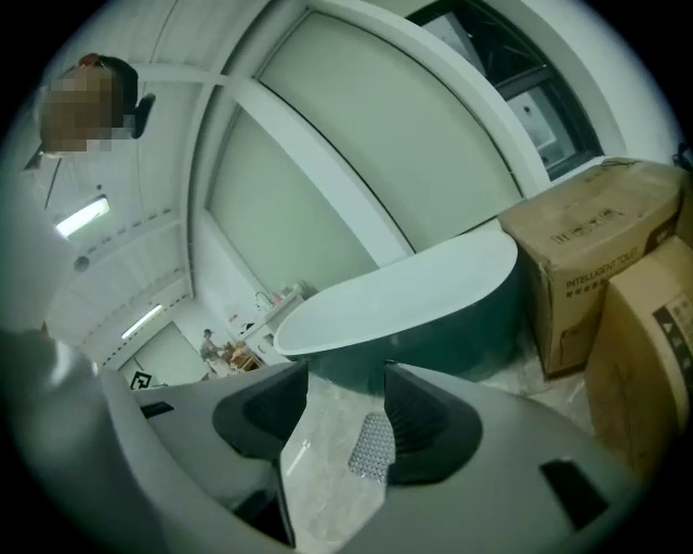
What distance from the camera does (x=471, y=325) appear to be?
38.4cm

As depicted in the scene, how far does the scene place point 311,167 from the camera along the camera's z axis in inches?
37.03

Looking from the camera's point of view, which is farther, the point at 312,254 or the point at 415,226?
the point at 312,254

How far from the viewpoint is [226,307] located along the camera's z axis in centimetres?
251.2

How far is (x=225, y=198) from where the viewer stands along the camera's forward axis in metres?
1.573

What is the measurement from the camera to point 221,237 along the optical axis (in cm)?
182.0

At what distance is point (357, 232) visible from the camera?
1.043m

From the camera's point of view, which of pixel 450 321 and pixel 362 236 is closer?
pixel 450 321

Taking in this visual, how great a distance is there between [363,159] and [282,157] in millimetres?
695

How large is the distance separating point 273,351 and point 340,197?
4.851 feet

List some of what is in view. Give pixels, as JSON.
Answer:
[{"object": "mat", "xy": [373, 446]}]

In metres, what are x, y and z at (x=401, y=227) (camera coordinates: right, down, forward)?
(0.364, -0.359, 1.063)

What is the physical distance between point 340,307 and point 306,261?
2.017 feet

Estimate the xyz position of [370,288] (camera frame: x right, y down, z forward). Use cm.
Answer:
(15.0, 5.4, 105.9)

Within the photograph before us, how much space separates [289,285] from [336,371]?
4.371 ft

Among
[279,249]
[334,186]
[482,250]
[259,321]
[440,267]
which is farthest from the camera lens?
[279,249]

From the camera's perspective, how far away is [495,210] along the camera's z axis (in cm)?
75.9

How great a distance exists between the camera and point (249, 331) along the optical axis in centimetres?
142.1
